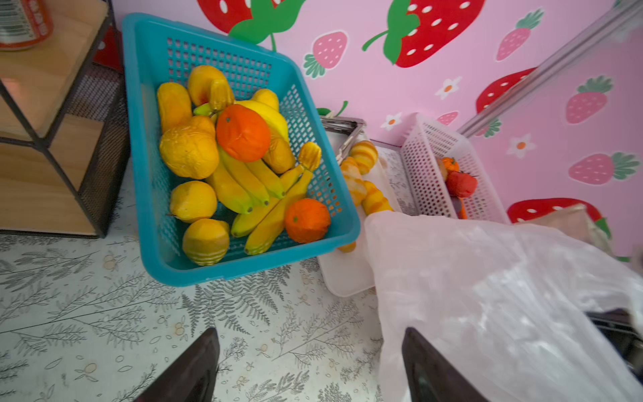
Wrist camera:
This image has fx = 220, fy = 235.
The way the yellow banana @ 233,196 must go, vertically in the frame, to land at the blue basket @ 166,46 is up.
The small orange @ 306,221 sits, compared with the blue basket @ 166,46, to the right in the photo.
Toward the small orange @ 306,221, the blue basket @ 166,46 must move in the image in this vertical direction: down.
Horizontally, the yellow banana falls on this side of the gripper in the photo: left
